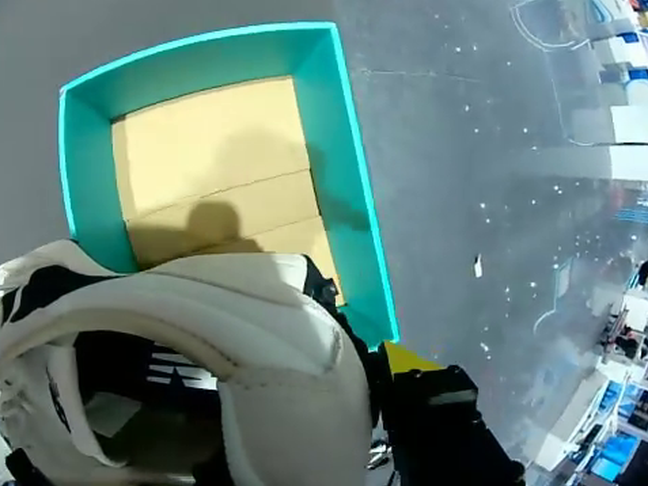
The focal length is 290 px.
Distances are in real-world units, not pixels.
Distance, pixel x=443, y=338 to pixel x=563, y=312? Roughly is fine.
approx 63 centimetres
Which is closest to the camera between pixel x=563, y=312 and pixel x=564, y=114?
Pixel x=564, y=114 is nearer the lens.
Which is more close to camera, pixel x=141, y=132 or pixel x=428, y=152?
It looks like pixel x=141, y=132 is nearer.
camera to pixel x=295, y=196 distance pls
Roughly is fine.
40 centimetres or so.
